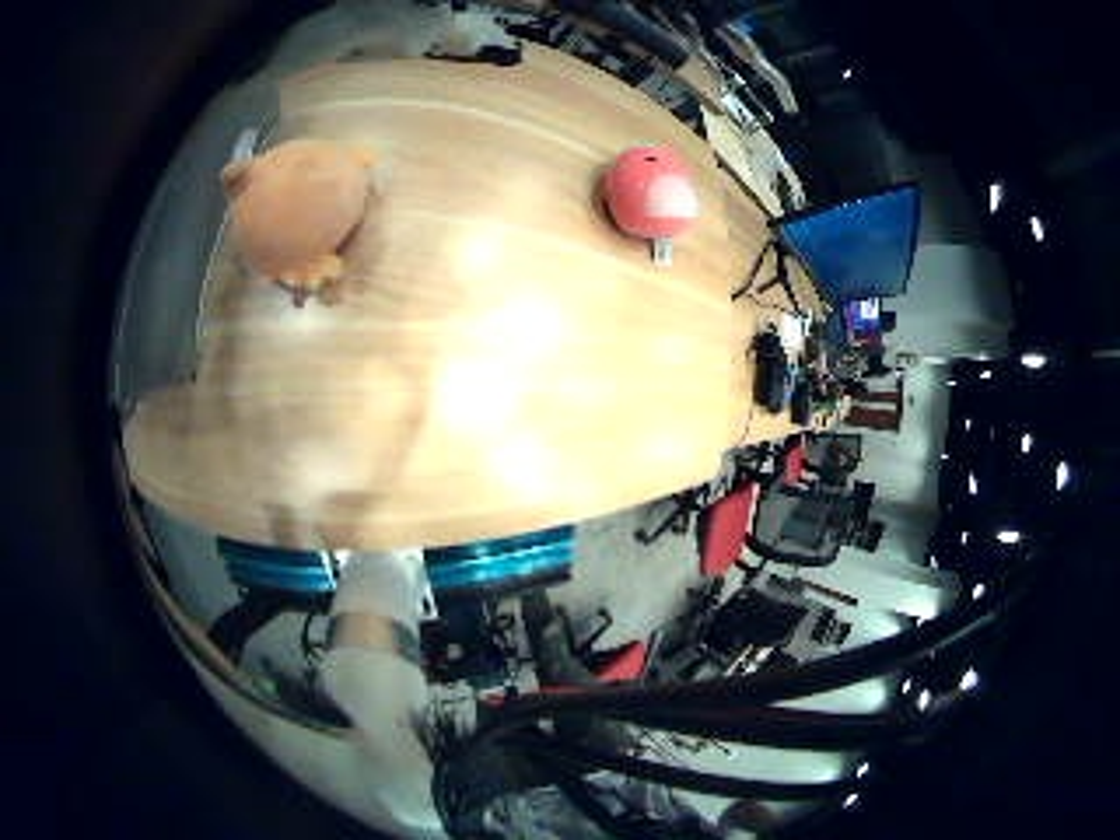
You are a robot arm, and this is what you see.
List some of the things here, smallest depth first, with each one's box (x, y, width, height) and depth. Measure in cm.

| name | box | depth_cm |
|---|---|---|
| red ball | [606, 147, 94, 91] | 23.9 |
| computer monitor | [424, 525, 150, 73] | 32.0 |
| red office chair | [700, 483, 60, 95] | 101.5 |
| red office chair | [780, 434, 28, 52] | 165.8 |

